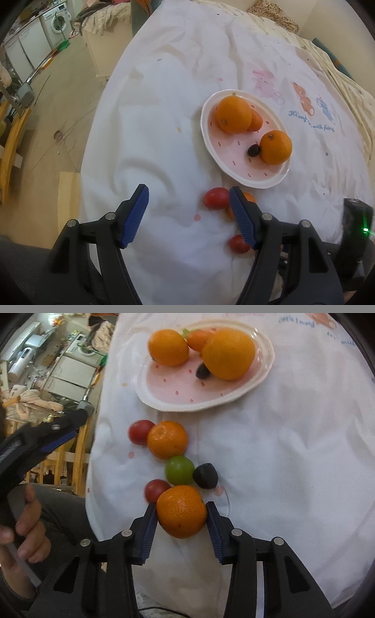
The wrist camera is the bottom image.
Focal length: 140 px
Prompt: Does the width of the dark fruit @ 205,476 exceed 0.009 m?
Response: yes

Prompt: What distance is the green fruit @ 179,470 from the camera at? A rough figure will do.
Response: It's roughly 14 cm from the lens.

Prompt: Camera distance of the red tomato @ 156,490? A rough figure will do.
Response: Roughly 15 cm.

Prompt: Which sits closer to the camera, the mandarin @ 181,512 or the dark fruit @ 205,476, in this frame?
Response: Should be the mandarin.

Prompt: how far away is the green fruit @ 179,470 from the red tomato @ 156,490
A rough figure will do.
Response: Around 3 cm, point to point.

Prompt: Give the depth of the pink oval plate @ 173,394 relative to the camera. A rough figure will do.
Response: Looks like 18 cm.

